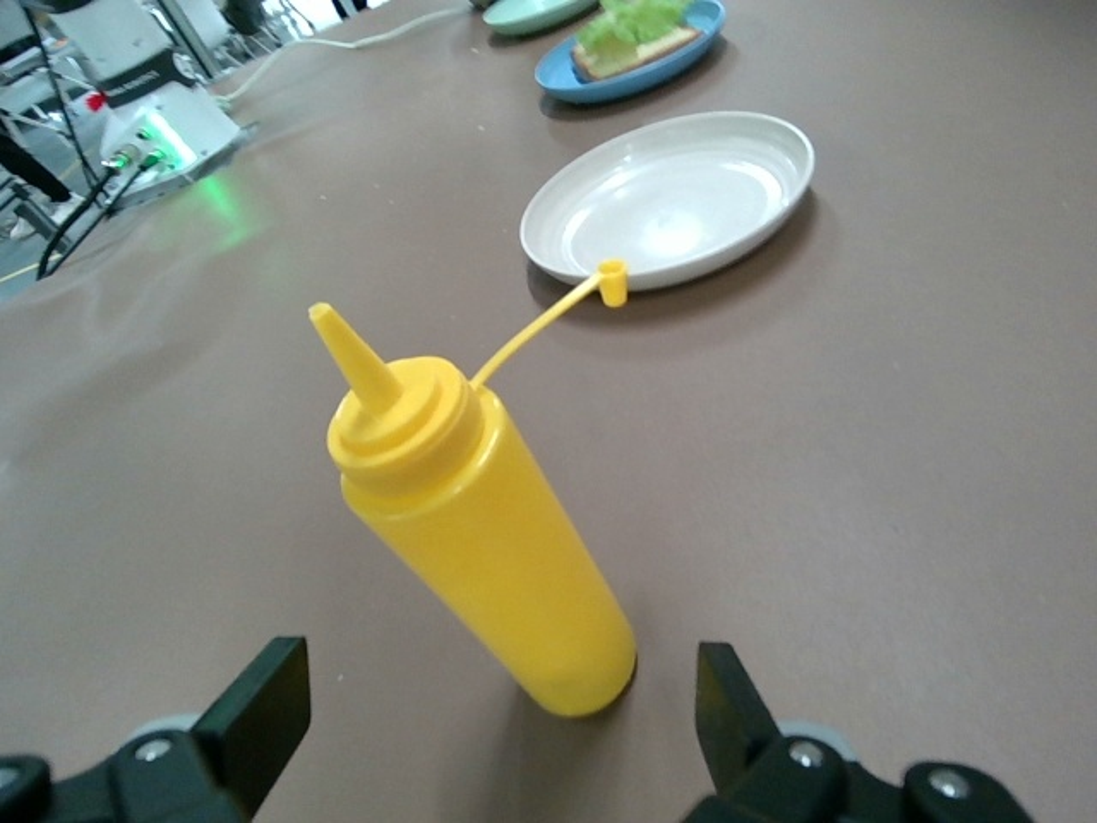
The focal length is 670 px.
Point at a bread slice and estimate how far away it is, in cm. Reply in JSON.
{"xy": [592, 67], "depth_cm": 65.7}
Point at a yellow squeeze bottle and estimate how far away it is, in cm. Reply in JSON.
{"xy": [443, 479], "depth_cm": 15.6}
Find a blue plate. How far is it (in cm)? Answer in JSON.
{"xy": [557, 78], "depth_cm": 69.3}
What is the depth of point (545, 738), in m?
0.245
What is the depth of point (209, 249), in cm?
73.4
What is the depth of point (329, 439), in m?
0.164
